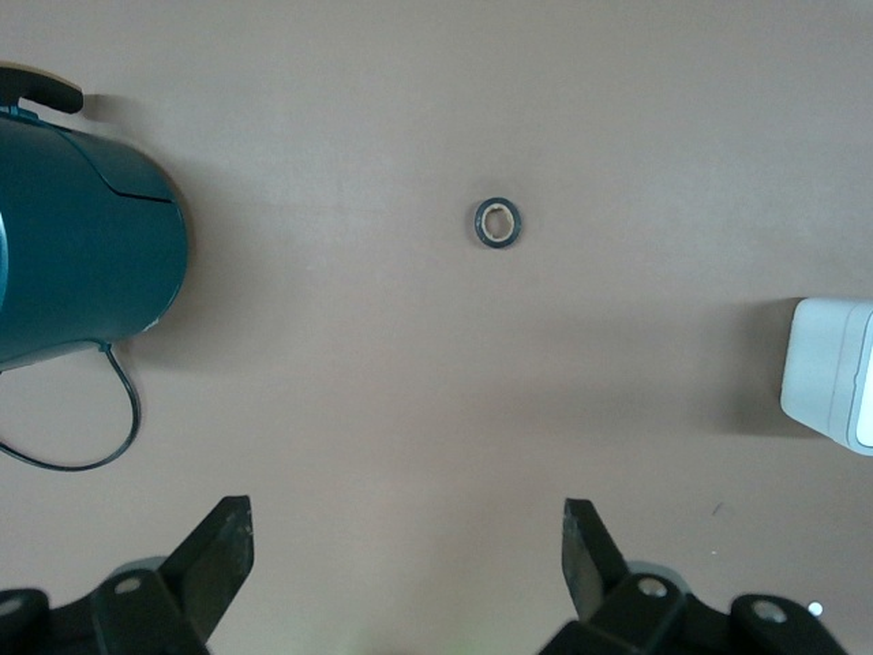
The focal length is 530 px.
How far do you reckon the large dark teal round container seen at x=75, y=251 is from the black tape roll seen at x=499, y=224? -> 0.405 meters
I'd like to know the width of the black tape roll. -> 0.053 meters
